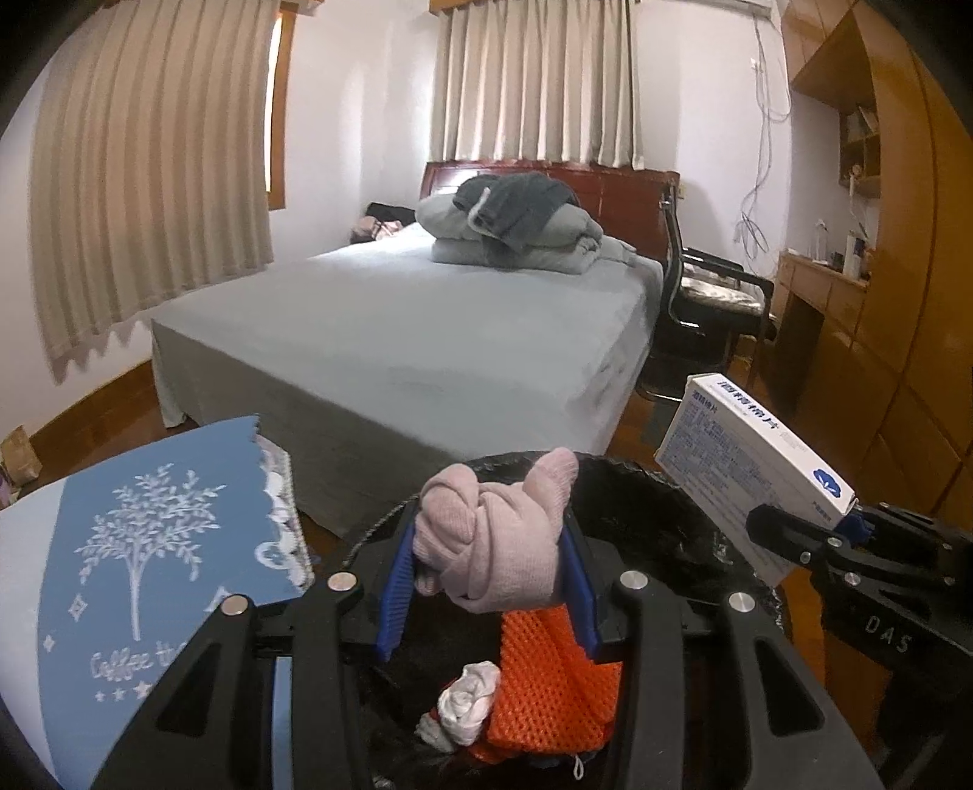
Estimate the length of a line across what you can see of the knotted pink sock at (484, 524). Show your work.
True span ≈ 4.2 cm
Edges: (417, 515), (559, 536)
Span in the image = √((559 − 417)² + (536 − 515)²) = 144 px
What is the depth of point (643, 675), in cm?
4.7
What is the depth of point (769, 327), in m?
1.124
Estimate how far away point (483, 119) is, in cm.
190.7
